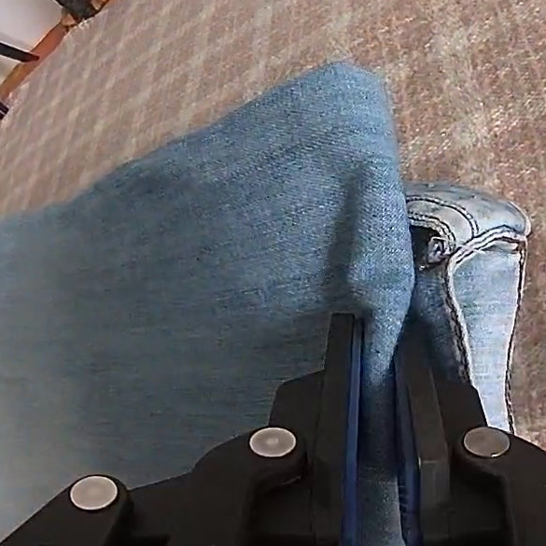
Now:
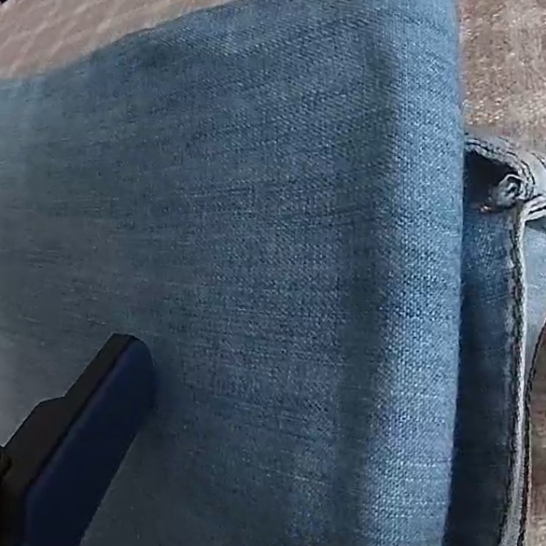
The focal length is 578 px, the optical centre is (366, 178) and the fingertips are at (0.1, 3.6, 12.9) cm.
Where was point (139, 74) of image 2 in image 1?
[140, 201]
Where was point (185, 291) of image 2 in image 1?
[229, 376]
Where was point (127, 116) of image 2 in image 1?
[140, 238]
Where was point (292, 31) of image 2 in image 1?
[259, 157]
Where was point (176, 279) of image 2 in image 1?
[219, 367]
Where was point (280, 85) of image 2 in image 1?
[262, 203]
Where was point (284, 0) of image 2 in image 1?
[244, 128]
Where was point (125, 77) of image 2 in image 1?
[129, 205]
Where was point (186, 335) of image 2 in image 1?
[239, 409]
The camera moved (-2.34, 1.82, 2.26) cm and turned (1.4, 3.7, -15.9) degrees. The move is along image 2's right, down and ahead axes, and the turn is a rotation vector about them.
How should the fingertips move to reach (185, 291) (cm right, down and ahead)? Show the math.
In image 1: (229, 376)
Lens distortion: too large to triangulate
Depth ≈ 10.9 cm
Right of the camera ≈ -3.6 cm
Down from the camera ≈ 2.2 cm
From the fingertips = (right, down, depth) - fingertips = (-3.6, 2.2, 10.9) - (0.1, 3.6, 12.9) = (-3.7, -1.4, -2.0) cm
Between the fingers? no
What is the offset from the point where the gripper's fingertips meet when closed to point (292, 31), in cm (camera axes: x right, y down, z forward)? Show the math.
In image 1: (259, 157)
Lens distortion: small
Without the rotation = (259, 157) rotated by (-1.4, -3.7, 15.9) degrees = (229, 137)
Parallax in y = 137 - 31 = 106 px
Pixels from centre = 137 - 178 = -41 px
Depth = (focal length · move down - pixels from centre · move ahead) / parallax = (578 · 1.82 - (-41) · 2.26) / 106 = (1051.96 - (-92.66)) / 106 = 1144.62 / 106 = 10.8 cm
Right of the camera = (x - centre x) · depth / focal length = (292 - 366) · 10.8 / 578 = -1.4 cm
Down from the camera = (y - centre y) · depth / focal length = (31 - 178) · 10.8 / 578 = -2.7 cm
From the fingertips = (right, down, depth) - fingertips = (-1.4, -2.7, 10.8) - (0.1, 3.6, 12.9) = (-1.5, -6.3, -2.1) cm
Between the fingers? no
